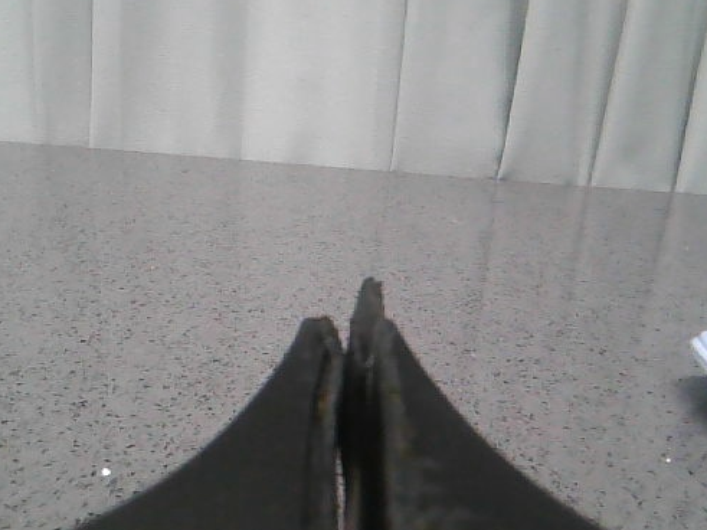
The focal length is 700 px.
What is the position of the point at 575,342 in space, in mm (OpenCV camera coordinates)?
(125, 43, 403)

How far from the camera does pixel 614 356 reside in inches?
15.33

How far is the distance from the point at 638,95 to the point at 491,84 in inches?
6.25

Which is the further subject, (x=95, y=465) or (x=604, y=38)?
(x=604, y=38)

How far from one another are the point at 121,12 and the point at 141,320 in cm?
42.1

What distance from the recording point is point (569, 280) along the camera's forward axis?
0.496m

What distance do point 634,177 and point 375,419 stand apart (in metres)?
0.750

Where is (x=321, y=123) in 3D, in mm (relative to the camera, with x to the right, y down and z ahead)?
(-33, -149, 731)

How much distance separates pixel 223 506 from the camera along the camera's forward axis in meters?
0.066

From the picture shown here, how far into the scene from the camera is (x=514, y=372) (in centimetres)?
36.3

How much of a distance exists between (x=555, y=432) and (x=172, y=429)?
0.163m

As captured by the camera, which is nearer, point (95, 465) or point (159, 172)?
point (95, 465)

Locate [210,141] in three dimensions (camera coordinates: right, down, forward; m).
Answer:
(-0.151, -0.130, 0.738)

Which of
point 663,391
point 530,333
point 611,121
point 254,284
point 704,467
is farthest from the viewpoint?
point 611,121

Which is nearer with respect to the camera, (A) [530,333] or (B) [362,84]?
(A) [530,333]

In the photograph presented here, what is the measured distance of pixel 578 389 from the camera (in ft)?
1.157

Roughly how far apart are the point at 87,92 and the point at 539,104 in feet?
1.525

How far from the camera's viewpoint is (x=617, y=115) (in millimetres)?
741

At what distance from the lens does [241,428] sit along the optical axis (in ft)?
0.274

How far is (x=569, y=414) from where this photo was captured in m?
0.331

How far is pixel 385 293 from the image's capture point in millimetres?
445

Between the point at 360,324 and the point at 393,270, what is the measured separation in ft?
1.193

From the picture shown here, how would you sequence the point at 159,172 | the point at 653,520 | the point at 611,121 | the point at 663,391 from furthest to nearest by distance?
the point at 611,121 > the point at 159,172 > the point at 663,391 > the point at 653,520
